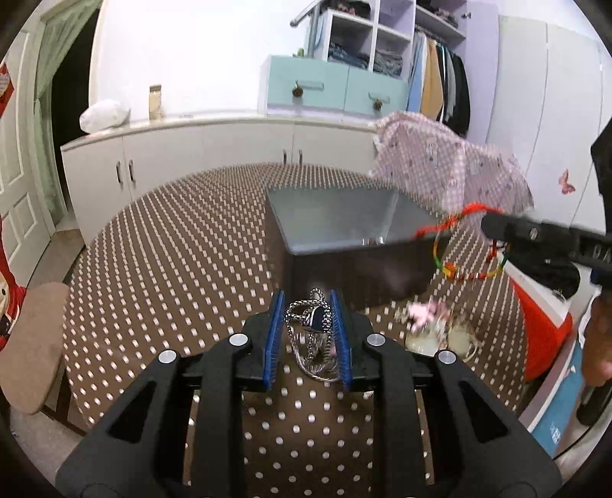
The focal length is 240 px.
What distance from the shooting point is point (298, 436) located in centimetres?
9.5

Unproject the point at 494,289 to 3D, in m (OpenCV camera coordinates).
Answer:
(0.225, 0.063, 0.214)

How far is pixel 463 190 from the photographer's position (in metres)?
0.703

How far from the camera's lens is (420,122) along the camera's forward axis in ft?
3.224

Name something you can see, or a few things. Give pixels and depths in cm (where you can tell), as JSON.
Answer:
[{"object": "pink-charm necklace", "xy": [432, 326]}, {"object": "silver chain", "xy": [312, 337]}, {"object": "dotted table", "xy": [172, 268], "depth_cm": 19.3}]

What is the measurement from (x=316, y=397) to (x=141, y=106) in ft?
5.106

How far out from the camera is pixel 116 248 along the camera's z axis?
0.664ft

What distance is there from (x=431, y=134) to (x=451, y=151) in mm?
134

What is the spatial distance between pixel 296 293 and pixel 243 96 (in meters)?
1.353

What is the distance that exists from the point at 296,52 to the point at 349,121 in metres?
0.574

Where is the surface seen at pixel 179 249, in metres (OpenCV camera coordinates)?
(-0.132, 0.014, 0.218)

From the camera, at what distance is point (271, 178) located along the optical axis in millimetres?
413

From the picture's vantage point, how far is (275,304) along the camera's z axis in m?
0.099

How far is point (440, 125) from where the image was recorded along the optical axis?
3.309ft

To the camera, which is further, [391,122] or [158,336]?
[391,122]

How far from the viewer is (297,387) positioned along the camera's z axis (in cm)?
12.3

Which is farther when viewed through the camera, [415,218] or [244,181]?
[244,181]

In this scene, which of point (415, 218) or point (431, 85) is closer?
point (415, 218)
